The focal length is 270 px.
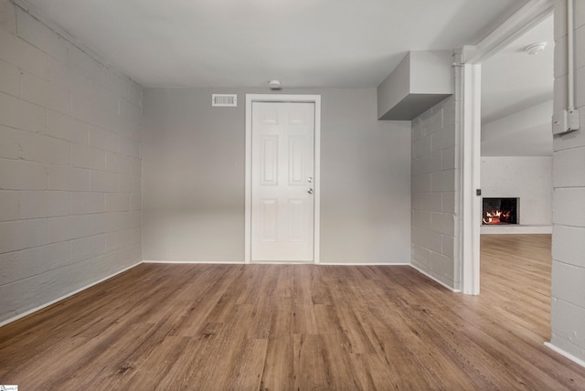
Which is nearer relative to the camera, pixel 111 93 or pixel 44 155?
pixel 44 155

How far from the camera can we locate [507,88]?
3623 millimetres

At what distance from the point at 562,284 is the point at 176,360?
2209mm

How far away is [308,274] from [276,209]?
0.95 meters

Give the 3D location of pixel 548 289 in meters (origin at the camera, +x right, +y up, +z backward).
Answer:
(2.42, -0.88, -2.53)

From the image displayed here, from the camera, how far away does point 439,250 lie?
2.79 meters

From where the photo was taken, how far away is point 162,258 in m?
3.50

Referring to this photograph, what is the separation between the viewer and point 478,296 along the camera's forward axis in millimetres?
2395

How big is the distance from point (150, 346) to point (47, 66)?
7.59ft

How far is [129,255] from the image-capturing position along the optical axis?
3.23 m

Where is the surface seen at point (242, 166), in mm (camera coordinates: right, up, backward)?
(-649, 375, -3498)

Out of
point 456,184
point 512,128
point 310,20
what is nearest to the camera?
point 310,20

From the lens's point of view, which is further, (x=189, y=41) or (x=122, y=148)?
(x=122, y=148)

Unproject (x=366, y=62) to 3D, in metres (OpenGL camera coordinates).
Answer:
(0.78, 1.39, -2.80)

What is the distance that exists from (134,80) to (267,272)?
286cm

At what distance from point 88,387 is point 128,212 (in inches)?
91.9

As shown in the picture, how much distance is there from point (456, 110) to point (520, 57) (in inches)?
41.6

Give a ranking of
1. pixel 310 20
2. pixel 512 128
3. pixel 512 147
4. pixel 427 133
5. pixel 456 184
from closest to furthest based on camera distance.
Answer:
pixel 310 20 < pixel 456 184 < pixel 427 133 < pixel 512 128 < pixel 512 147

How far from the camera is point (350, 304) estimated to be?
7.19 ft

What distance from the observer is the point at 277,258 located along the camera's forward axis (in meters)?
3.52

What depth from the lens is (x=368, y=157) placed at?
3.48 meters

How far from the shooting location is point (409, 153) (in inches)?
137

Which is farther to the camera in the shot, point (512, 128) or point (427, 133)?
point (512, 128)
